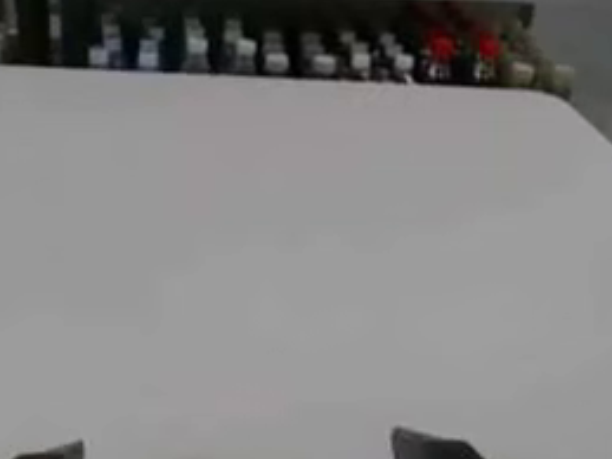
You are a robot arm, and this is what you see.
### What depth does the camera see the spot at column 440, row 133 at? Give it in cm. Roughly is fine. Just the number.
55

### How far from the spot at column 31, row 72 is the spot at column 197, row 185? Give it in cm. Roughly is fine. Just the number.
21

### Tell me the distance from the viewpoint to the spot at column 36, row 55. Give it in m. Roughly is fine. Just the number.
1.17

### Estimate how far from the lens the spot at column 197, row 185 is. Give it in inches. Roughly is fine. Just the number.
17

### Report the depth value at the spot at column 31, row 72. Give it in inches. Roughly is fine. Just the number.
22

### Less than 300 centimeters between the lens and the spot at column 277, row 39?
Yes.

